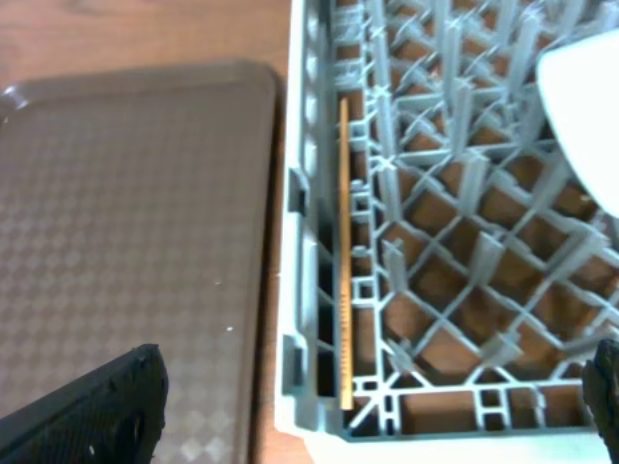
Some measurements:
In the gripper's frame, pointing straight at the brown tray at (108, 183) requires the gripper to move down.
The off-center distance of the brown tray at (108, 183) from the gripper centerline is 23.3 cm left.
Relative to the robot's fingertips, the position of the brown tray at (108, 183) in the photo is higher.
